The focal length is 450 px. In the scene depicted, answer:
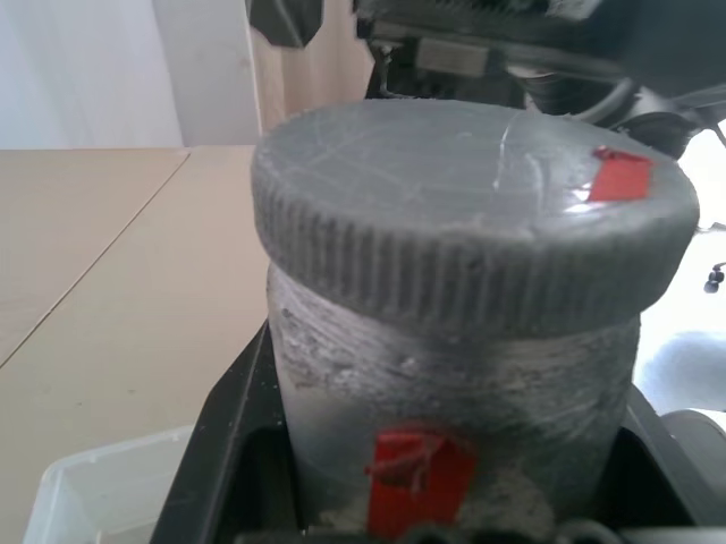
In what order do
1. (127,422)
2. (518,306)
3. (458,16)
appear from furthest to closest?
(127,422), (458,16), (518,306)

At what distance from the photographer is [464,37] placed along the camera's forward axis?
99mm

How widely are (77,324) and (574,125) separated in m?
0.364

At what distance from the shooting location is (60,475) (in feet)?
0.587

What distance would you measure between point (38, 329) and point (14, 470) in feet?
0.430

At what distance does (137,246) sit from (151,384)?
0.199 m

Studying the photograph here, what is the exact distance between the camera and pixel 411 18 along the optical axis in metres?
0.101

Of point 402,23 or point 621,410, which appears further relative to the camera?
point 402,23

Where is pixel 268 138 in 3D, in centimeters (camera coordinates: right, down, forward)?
(-1.5, -2.1, 6.8)

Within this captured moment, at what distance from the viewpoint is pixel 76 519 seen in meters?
0.186

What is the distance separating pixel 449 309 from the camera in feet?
0.171

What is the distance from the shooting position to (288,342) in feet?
0.197

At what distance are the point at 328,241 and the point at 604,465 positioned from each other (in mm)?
52

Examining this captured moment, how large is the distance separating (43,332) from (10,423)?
0.282ft

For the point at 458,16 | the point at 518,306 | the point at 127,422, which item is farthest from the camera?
the point at 127,422

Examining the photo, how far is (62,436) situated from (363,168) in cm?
27.3

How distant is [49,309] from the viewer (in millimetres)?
347

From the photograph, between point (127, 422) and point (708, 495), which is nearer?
point (708, 495)

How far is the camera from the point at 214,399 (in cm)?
6.5

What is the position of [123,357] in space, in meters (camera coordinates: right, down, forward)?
(-0.164, 0.057, 0.300)

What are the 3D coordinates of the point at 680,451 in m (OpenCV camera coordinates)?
(0.045, 0.025, 0.062)

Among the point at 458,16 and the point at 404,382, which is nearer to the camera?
the point at 404,382

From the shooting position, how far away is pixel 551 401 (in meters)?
0.059
